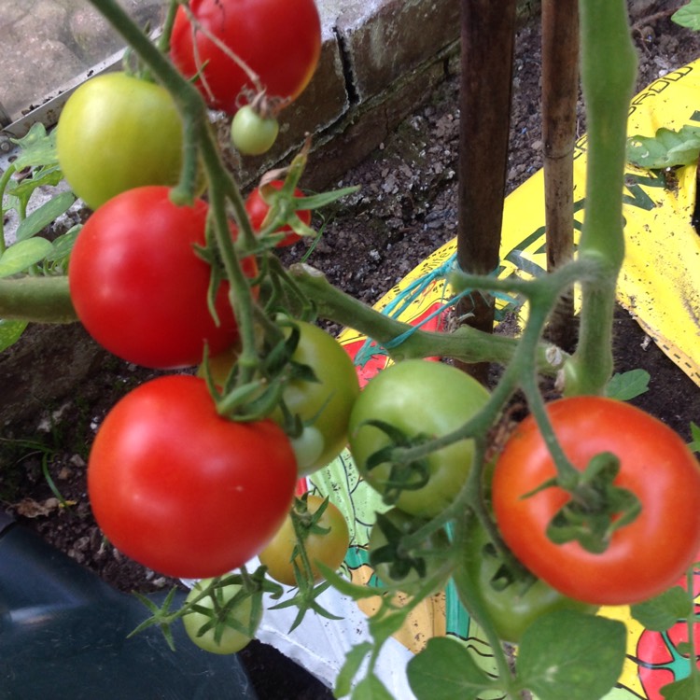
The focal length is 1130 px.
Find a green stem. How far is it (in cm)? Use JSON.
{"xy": [407, 332], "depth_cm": 46.2}
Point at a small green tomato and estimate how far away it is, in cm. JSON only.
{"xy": [253, 132], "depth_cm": 35.4}
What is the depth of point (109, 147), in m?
0.364
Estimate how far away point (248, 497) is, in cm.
32.6
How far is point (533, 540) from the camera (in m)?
0.312
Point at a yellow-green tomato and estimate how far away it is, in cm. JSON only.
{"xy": [417, 419], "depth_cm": 37.0}
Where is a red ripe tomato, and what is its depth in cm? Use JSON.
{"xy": [189, 480], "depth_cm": 32.4}
